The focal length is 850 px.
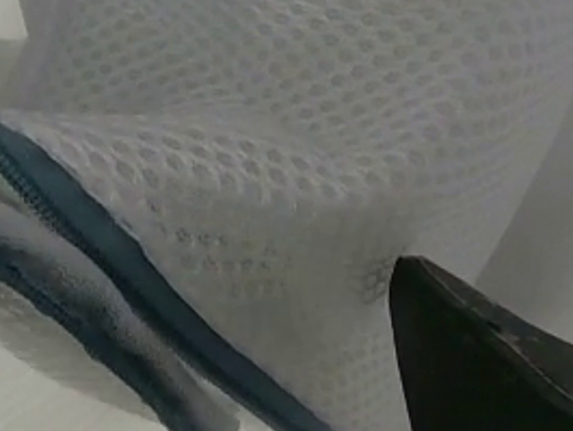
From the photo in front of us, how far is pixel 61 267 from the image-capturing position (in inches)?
4.82

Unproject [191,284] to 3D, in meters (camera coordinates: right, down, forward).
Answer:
(-0.015, 0.011, 0.134)

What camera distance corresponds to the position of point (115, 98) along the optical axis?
170 millimetres

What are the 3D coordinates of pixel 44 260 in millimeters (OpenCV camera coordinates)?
(-35, 7, 121)

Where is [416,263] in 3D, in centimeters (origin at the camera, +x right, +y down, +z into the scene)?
(2.2, 0.8, 15.0)

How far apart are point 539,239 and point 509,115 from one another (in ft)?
0.35

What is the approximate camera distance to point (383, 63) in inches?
5.91

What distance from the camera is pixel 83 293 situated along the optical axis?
0.410 ft

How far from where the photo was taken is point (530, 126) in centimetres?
16.5

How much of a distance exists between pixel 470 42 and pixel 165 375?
77 millimetres

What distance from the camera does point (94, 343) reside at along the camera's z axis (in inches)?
5.06

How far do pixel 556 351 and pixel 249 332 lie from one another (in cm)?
5.3

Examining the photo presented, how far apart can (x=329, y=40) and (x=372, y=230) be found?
0.04m

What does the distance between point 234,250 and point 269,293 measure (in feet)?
0.04

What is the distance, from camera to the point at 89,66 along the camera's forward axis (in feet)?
0.56

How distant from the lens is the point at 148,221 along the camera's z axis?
128mm

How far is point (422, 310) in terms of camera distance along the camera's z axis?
0.477ft

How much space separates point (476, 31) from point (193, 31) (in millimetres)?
54
